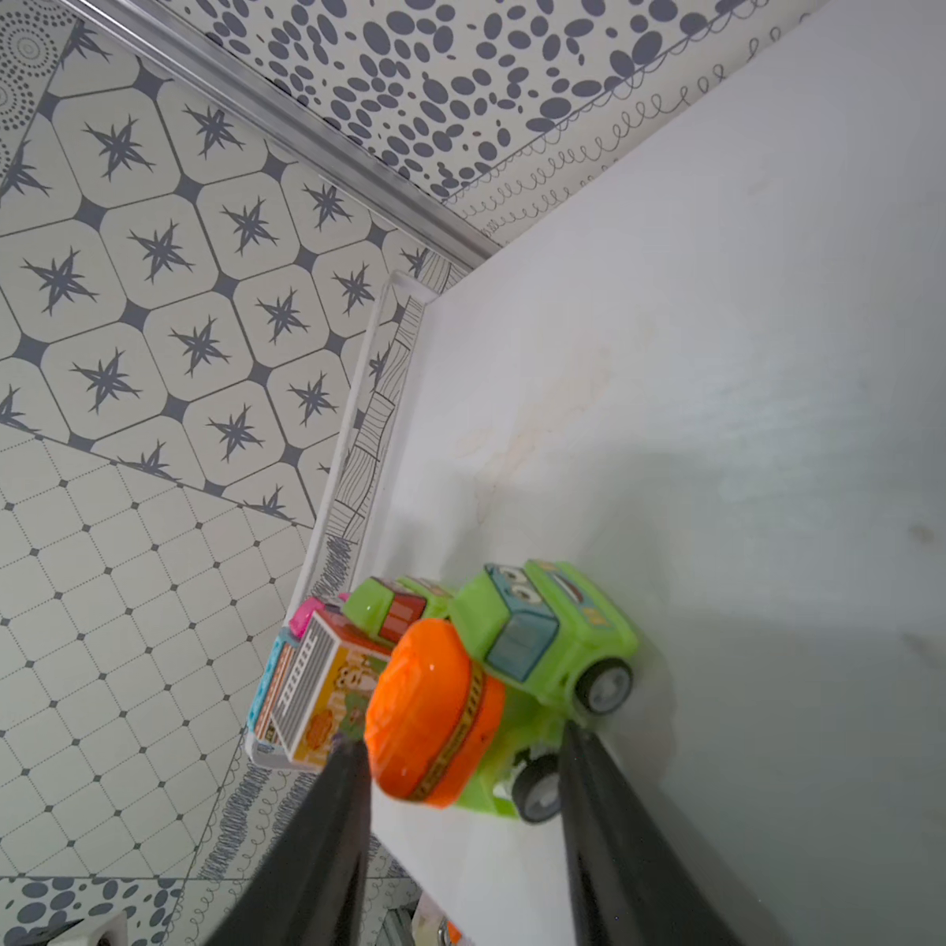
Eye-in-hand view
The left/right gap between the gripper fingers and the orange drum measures 0.2 inches to the left.
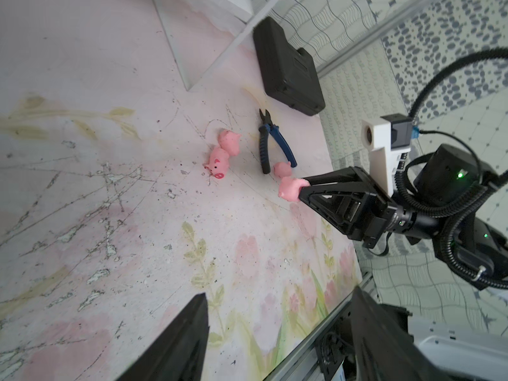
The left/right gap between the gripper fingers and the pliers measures 1.0 inches to the left.
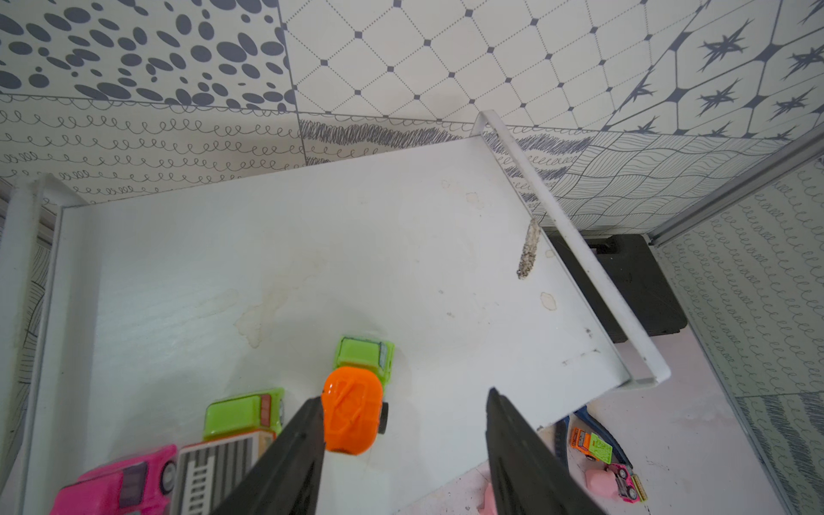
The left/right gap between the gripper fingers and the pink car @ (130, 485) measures 3.9 inches to the left.
